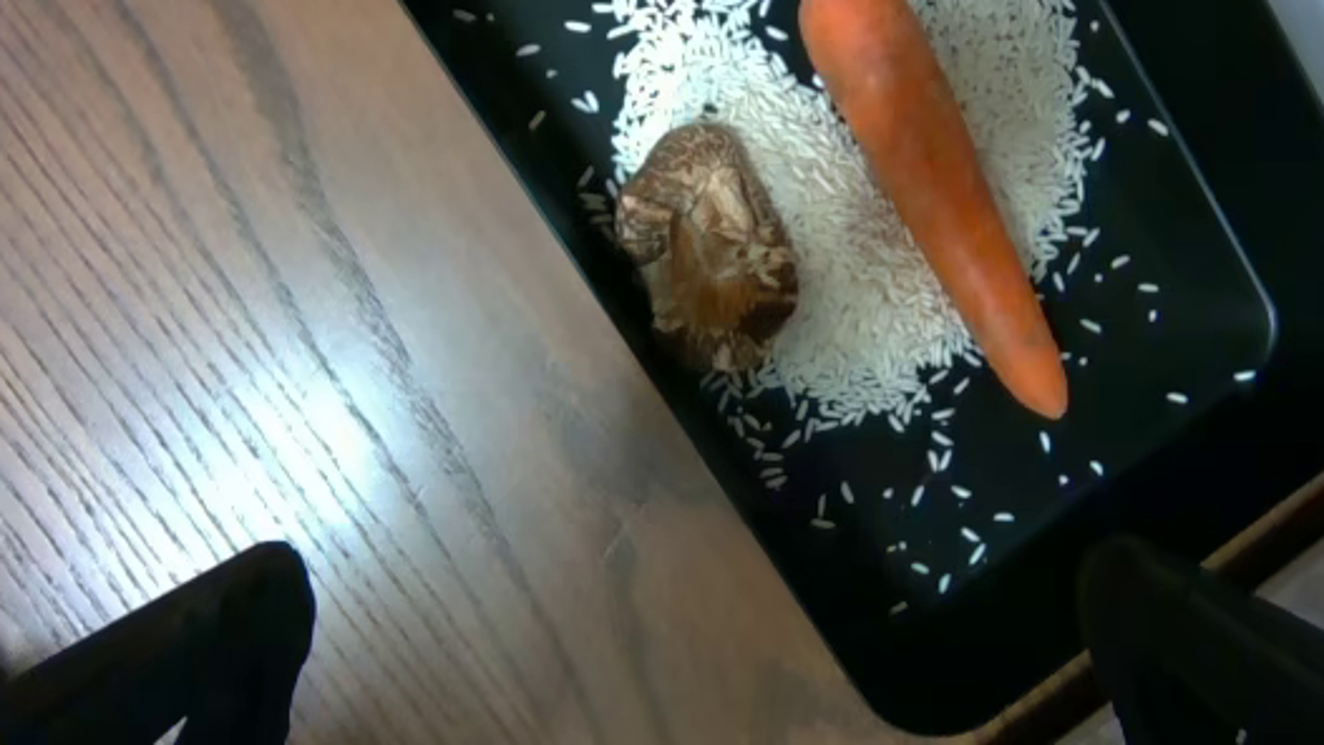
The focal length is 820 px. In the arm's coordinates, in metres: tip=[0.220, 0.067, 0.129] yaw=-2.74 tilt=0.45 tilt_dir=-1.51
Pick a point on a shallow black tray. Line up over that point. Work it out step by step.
Shallow black tray: pixel (1204, 459)
Where the gripper would land: (618, 392)
Error right in the picture ~ 0.177 m
Error up in the picture ~ -0.022 m
Picture right, in the arm's axes = (cos(yaw), sin(yaw)) = (cos(-2.74), sin(-2.74)) = (-0.920, -0.391)
Picture up, in the arm's axes = (-sin(yaw), cos(yaw)) = (0.391, -0.920)
Move = error right * picture right + error up * picture up = 0.177 * (-0.920, -0.391) + (-0.022) * (0.391, -0.920) = (-0.171, -0.049) m
Target = tip + move = (0.220, 0.067) + (-0.171, -0.049) = (0.049, 0.018) m
Length of the move = sqrt((-0.171)**2 + (-0.049)**2) = 0.178 m
Lined up before the move (within 0.02 m)? 0.178 >= 0.02, so no
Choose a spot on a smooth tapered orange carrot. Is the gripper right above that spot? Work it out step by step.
Smooth tapered orange carrot: pixel (869, 49)
Where the gripper would land: (618, 392)
Error right in the picture ~ 0.062 m
Error up in the picture ~ 0.092 m
Picture right, in the arm's axes = (cos(yaw), sin(yaw)) = (cos(-2.74), sin(-2.74)) = (-0.920, -0.391)
Picture up, in the arm's axes = (-sin(yaw), cos(yaw)) = (0.391, -0.920)
Move = error right * picture right + error up * picture up = 0.062 * (-0.920, -0.391) + 0.092 * (0.391, -0.920) = (-0.021, -0.109) m
Target = tip + move = (0.220, 0.067) + (-0.021, -0.109) = (0.199, -0.042) m
Length of the move = sqrt((-0.021)**2 + (-0.109)**2) = 0.111 m
Lined up (within 0.02 m)? 0.111 >= 0.02, so no
